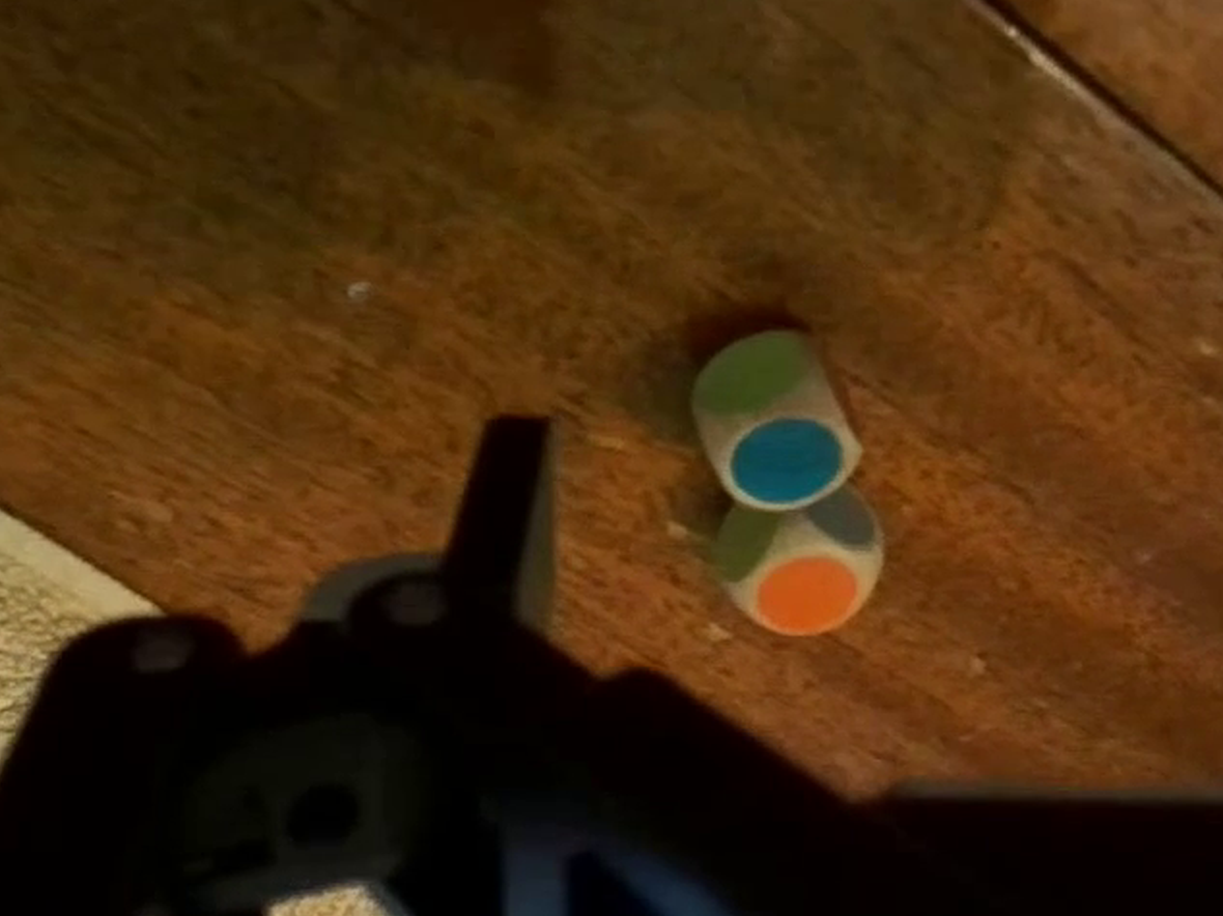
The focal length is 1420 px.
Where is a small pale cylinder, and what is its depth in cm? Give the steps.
Pixel: (781, 449)
Edge pixels: (735, 342), (806, 503)
Size in the image = sqrt((806 - 735)^2 + (503 - 342)^2) = 176 px
Real size ≈ 2.6 cm
Depth = focal length * real size / size in the image = 1420 * 2.6 / 176 = 21.0 cm
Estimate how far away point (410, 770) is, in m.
0.114
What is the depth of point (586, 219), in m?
0.202
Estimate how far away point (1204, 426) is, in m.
0.230
